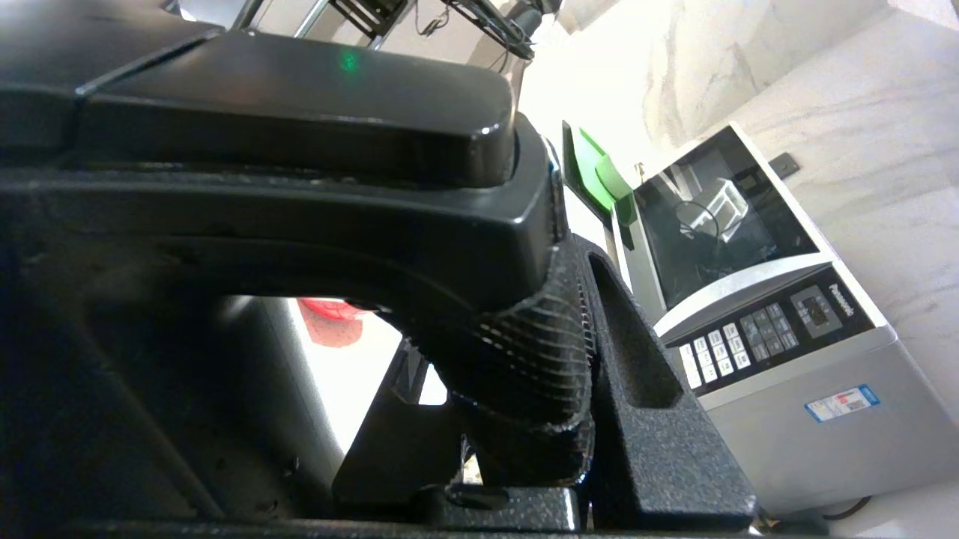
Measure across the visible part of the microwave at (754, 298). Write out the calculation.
Physical size ~ 58.5 cm
Endpoints: (670, 164), (876, 493)
Size in pixels = sqrt((876 - 670)**2 + (493 - 164)**2) = 388 px
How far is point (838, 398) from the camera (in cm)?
53.3
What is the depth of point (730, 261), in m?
0.657
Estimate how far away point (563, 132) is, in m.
1.102
